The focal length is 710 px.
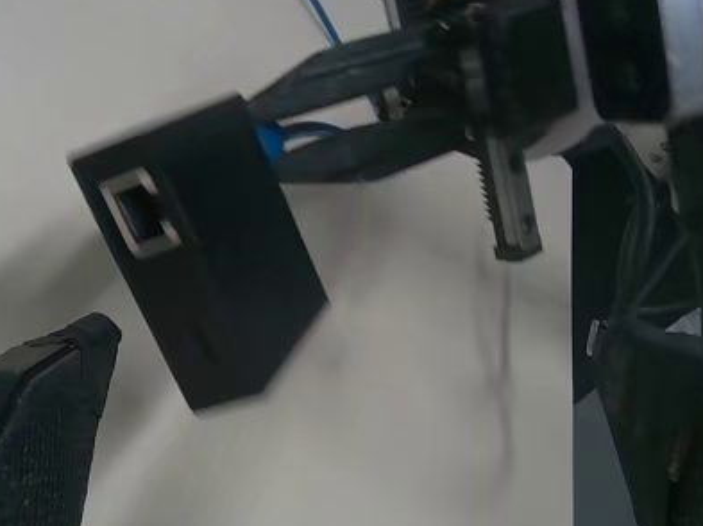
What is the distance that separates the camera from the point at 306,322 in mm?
148

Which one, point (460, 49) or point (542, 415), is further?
point (542, 415)

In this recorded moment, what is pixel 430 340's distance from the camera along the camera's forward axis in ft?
1.00

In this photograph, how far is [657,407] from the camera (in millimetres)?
85

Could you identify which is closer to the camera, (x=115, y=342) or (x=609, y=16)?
(x=115, y=342)

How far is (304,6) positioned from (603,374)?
0.45m

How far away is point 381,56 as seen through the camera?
0.19m

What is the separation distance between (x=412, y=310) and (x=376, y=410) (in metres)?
0.07

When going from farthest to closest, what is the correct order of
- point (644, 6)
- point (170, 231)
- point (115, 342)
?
point (644, 6) → point (170, 231) → point (115, 342)

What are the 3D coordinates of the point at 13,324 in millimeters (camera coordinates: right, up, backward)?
(-85, -16, -172)

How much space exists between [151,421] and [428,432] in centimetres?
11.4

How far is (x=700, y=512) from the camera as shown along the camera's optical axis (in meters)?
0.08

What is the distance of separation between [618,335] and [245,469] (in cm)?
12.2

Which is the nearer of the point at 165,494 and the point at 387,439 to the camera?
the point at 165,494

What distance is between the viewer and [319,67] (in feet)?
0.59

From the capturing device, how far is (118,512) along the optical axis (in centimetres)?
15.7

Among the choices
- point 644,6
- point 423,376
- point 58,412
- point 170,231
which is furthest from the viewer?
point 423,376

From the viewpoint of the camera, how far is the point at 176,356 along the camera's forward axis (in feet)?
0.45

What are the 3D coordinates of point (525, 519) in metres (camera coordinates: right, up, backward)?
(0.063, -0.093, -0.260)

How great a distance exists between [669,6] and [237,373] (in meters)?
0.12

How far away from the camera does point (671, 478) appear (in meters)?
0.08

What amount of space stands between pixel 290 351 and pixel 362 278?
0.16 metres

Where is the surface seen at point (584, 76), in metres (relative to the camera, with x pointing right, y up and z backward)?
(0.059, 0.048, -0.188)
